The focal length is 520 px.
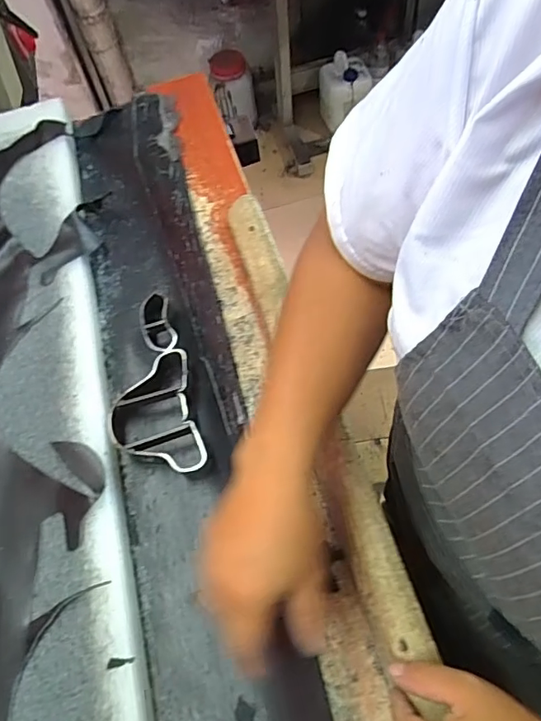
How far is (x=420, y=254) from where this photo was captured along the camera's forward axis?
0.288 meters

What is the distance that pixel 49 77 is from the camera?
1754mm

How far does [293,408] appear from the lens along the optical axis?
0.363 meters

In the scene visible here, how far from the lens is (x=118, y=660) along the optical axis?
42.2 centimetres

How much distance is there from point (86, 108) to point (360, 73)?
103.3 centimetres

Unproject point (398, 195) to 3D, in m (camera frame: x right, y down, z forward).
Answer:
(0.077, -0.100, 0.315)

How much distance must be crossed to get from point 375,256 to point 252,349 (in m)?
0.231

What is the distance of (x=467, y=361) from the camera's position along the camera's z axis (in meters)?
0.268

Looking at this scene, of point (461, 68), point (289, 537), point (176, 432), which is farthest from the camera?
point (176, 432)

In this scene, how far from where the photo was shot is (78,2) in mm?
1637

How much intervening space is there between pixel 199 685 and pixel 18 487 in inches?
9.58

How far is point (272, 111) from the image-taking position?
215.5cm

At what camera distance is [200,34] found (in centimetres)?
200.2

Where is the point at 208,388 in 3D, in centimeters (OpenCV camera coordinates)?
(-6.7, 3.0, 55.9)

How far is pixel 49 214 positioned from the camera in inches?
25.95

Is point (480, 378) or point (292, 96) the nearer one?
point (480, 378)

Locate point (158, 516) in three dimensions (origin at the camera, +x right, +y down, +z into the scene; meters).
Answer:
(-0.109, 0.152, 0.510)

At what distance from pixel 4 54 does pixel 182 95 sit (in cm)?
34.3

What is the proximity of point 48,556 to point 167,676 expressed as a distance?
14.7 cm

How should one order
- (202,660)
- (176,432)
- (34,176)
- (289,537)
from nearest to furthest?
(289,537)
(202,660)
(176,432)
(34,176)

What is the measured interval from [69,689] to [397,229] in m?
0.428

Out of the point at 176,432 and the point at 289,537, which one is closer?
the point at 289,537

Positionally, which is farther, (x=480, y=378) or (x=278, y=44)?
(x=278, y=44)
